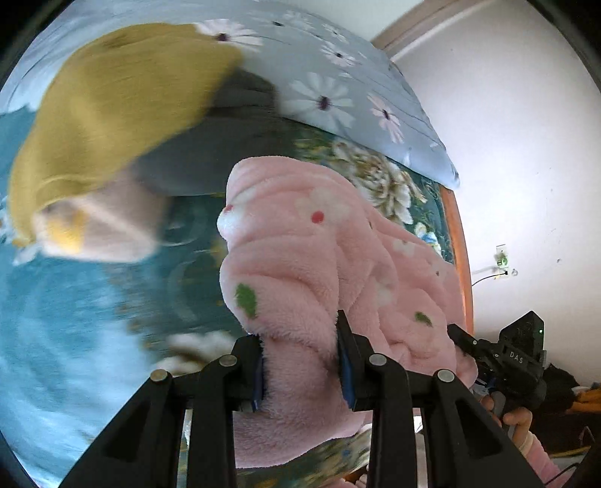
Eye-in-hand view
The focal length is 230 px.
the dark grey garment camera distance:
0.260 m.
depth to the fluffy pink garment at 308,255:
0.108 m.
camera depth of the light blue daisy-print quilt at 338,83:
0.433 m.
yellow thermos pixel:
Yellow thermos not found.
